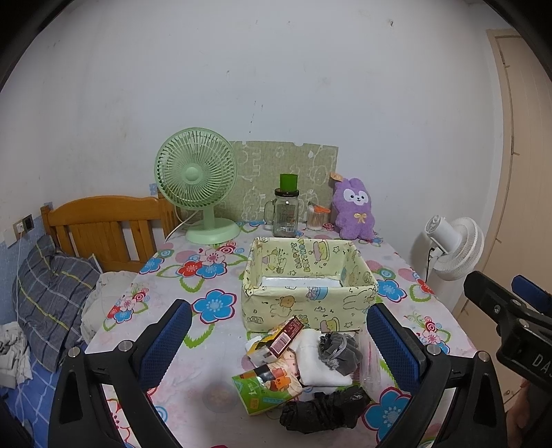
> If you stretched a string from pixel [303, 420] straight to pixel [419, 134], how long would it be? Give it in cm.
94.9 centimeters
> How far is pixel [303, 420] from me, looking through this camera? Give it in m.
0.163 meters
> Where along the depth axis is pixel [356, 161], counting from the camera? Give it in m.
0.688 meters
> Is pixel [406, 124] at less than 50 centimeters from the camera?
nope
